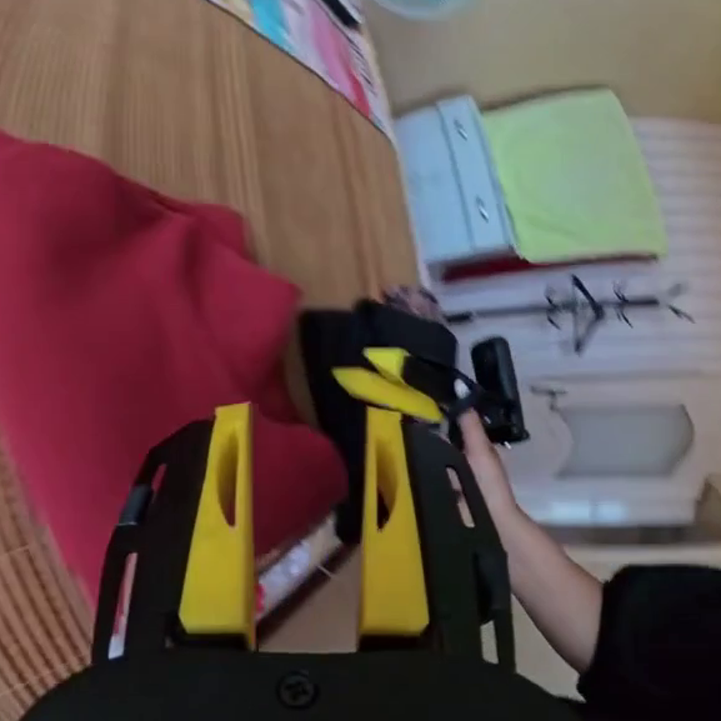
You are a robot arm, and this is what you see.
**The white cabinet — depth? Answer in a sentence.**
The z-distance from the camera to the white cabinet is 1.85 metres.

